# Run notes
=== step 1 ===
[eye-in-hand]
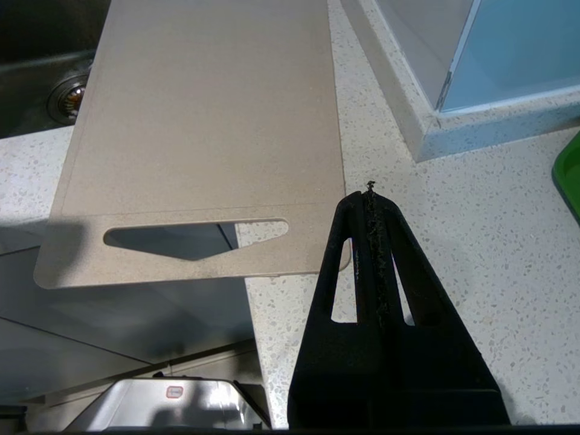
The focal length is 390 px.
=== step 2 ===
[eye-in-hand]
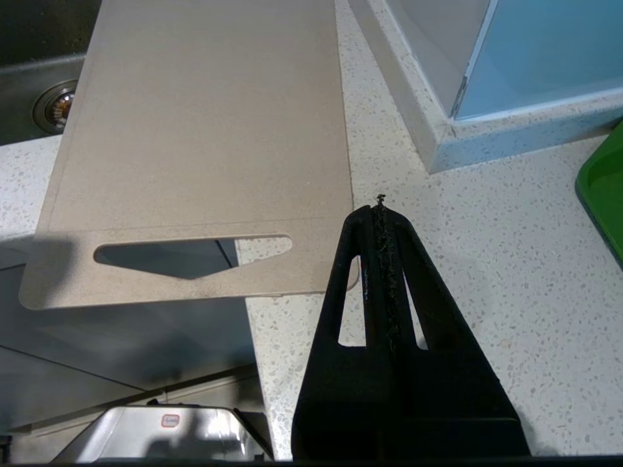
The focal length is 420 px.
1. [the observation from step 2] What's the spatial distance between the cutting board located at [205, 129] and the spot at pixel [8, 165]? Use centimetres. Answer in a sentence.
The estimated distance from the spot at pixel [8, 165] to the cutting board located at [205, 129] is 17.5 cm.
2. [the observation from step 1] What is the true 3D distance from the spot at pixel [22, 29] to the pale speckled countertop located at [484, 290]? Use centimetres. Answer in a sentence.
The distance from the spot at pixel [22, 29] to the pale speckled countertop located at [484, 290] is 82.5 cm.
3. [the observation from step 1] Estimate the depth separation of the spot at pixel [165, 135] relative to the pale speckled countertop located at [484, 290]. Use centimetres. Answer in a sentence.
The front-to-back separation from the pale speckled countertop located at [484, 290] back to the spot at pixel [165, 135] is 9.4 cm.
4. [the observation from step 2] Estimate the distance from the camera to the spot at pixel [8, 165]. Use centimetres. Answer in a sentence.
The distance between the lens and the spot at pixel [8, 165] is 38.7 cm.
